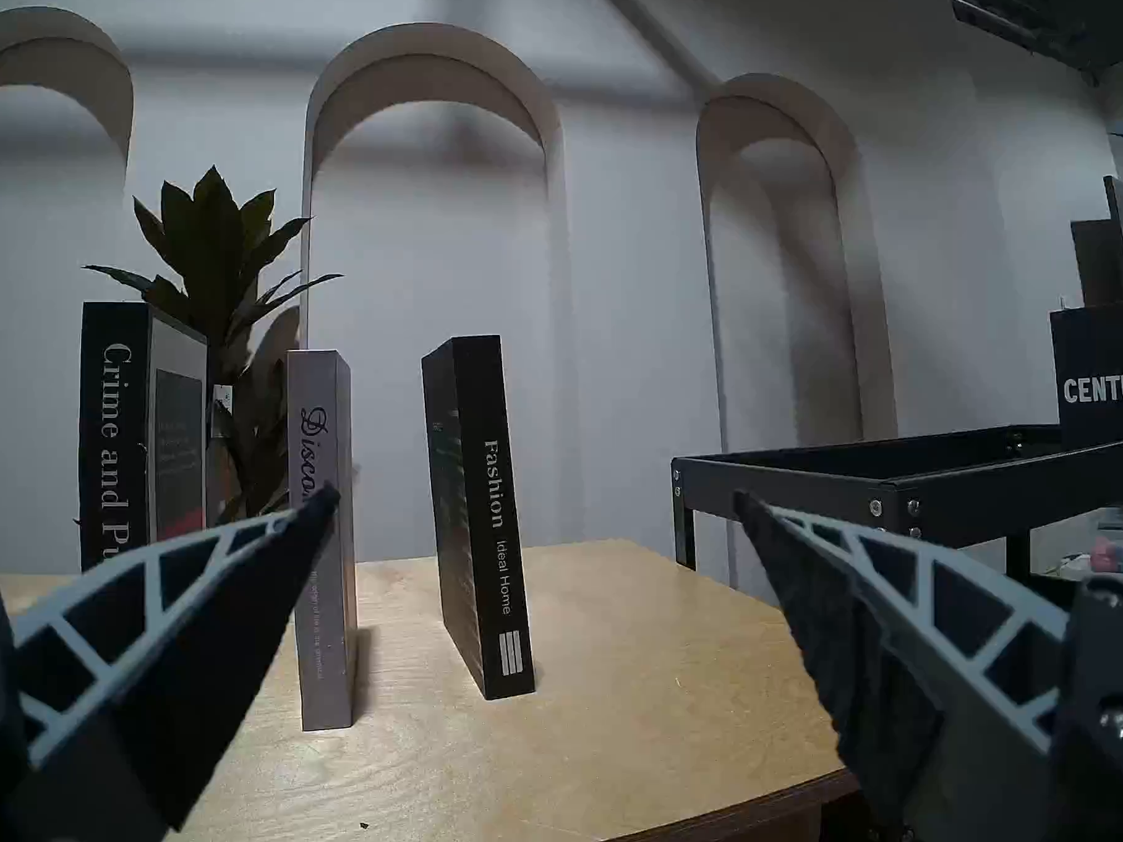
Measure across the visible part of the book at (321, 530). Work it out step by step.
True span ≈ 23.8 cm
Opposite edges: (316, 350), (327, 728)
Span in pixels = √((327 - 316)² + (728 - 350)²) = 378 px
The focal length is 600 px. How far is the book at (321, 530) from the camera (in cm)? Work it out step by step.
Distance from the camera = focal length · true span / span in pixels = 600 · 23.8 / 378 = 37.8 cm
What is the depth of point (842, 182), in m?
2.412
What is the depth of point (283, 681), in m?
0.416
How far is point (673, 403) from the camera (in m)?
1.911
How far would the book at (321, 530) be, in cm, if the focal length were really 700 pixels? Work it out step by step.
Distance from the camera = focal length · true span / span in pixels = 700 · 23.8 / 378 = 44.1 cm
